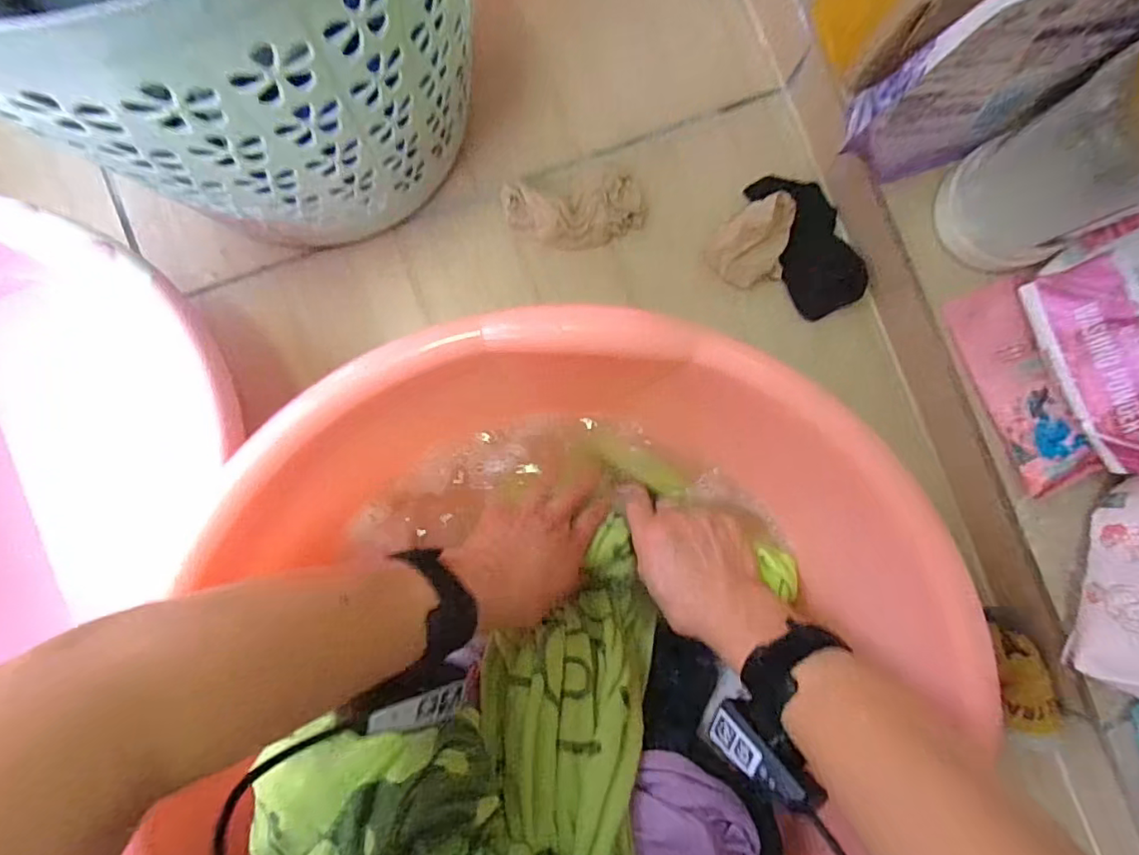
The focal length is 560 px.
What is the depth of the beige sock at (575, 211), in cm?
49.9
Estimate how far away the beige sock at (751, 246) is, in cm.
48.9
